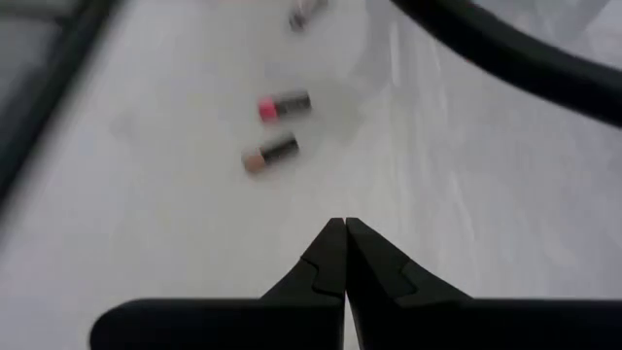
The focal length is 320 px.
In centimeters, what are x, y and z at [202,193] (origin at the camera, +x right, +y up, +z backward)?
(-9.1, -1.3, -26.0)

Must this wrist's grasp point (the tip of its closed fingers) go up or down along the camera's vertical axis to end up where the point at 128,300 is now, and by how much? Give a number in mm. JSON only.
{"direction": "down", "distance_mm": 68}

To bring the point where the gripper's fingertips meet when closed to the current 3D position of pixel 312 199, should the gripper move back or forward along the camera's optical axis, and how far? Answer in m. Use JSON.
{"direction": "forward", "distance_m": 0.151}

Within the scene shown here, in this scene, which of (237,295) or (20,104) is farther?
(20,104)

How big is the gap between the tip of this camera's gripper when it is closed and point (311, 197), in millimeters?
153

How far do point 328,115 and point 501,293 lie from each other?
205 millimetres

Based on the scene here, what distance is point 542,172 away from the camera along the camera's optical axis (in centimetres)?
28.0

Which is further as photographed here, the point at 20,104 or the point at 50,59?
the point at 50,59

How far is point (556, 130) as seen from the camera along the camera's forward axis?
302mm

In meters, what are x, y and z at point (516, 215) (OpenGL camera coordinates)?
(0.170, -0.031, -0.261)

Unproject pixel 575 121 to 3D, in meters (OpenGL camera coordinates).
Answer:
(0.260, 0.056, -0.308)

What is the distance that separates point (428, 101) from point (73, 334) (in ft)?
1.134

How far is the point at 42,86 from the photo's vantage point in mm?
288

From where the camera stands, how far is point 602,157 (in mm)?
290

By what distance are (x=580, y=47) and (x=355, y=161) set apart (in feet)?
1.018

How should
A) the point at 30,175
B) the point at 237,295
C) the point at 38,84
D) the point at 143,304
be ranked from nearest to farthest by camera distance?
the point at 143,304 → the point at 237,295 → the point at 30,175 → the point at 38,84

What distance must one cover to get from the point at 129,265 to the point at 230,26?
0.269m

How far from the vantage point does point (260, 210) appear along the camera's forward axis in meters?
0.255

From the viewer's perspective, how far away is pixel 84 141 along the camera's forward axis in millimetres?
278

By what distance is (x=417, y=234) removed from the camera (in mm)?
250

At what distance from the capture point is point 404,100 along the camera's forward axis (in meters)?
0.312

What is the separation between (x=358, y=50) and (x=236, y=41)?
0.437 ft

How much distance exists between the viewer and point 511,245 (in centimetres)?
24.9

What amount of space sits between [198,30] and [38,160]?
0.202 m

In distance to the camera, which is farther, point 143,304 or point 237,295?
point 237,295

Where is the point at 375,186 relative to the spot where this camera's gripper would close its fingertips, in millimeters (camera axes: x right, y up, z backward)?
(43, 12, -159)

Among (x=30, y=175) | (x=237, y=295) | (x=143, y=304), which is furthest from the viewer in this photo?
(x=30, y=175)
